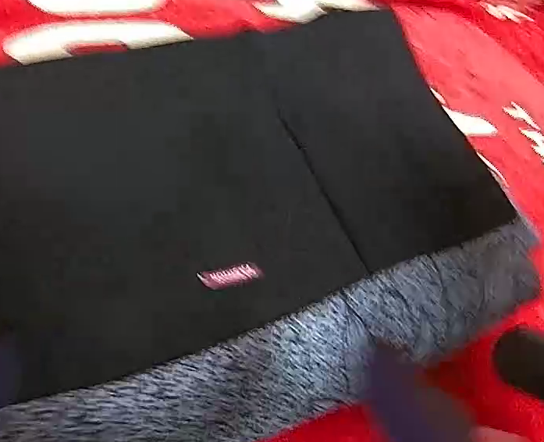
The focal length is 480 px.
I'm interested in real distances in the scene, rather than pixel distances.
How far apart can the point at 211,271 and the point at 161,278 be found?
1.9 cm

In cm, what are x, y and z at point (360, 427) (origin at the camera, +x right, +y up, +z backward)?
(4.8, -10.2, -22.3)

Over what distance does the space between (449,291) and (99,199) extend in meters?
0.15

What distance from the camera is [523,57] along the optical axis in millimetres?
564

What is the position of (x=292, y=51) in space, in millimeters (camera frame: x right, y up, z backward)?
(13, 92, -255)

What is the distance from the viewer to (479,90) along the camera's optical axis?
1.405 ft

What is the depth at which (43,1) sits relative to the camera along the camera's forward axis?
1.043 feet

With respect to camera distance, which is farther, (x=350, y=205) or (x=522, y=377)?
(x=350, y=205)

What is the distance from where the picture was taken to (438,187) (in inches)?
9.15

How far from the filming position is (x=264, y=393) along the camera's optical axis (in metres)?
0.16

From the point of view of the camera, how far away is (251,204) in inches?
7.84

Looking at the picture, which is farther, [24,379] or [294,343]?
[294,343]

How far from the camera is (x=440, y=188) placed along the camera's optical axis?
0.23m

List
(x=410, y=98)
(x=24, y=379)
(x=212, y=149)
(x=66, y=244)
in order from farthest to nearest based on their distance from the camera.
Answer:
(x=410, y=98) → (x=212, y=149) → (x=66, y=244) → (x=24, y=379)

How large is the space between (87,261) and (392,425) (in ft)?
0.39

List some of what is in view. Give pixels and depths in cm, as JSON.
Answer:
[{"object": "black pants", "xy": [177, 183], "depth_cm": 19.5}, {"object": "grey fleecy lining strip", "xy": [255, 378], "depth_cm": 15.8}]

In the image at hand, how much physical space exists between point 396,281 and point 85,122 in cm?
15.0

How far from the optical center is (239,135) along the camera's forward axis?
0.714 ft
